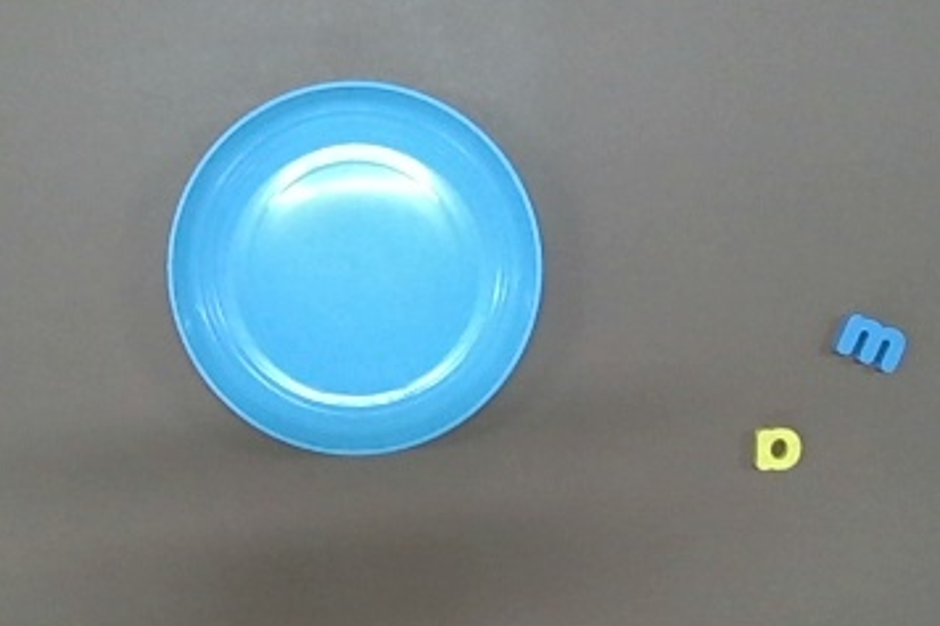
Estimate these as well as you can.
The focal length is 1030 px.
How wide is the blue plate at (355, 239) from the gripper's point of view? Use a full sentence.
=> The estimated width of the blue plate at (355, 239) is 19.5 centimetres.
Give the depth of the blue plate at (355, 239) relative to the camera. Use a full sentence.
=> The photo places the blue plate at (355, 239) at a depth of 55.5 centimetres.
